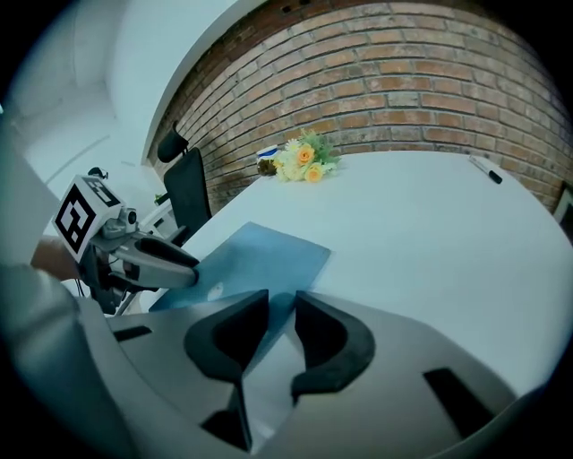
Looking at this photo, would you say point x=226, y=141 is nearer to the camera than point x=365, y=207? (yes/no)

No.

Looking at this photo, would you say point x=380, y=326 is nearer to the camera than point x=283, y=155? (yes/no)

Yes.

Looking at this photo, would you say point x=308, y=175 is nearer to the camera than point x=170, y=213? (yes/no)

Yes.

